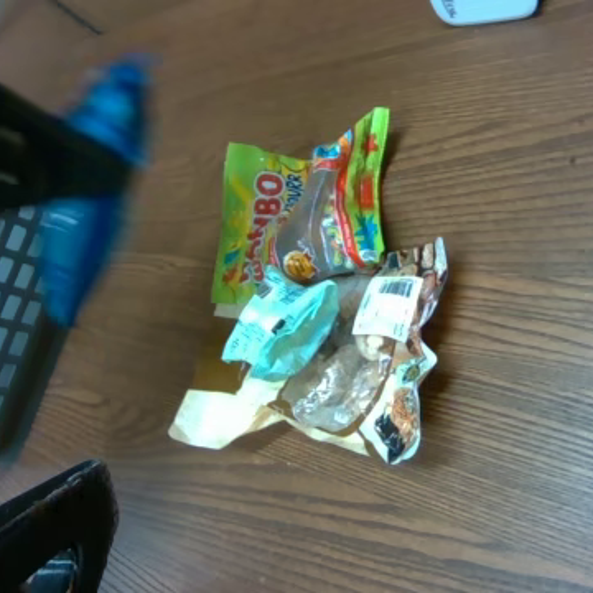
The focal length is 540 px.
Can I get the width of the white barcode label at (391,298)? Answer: 1.5 inches
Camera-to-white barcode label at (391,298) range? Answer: 14.3 inches
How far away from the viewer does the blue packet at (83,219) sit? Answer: 11.1 inches
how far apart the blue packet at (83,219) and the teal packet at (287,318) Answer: 5.0 inches
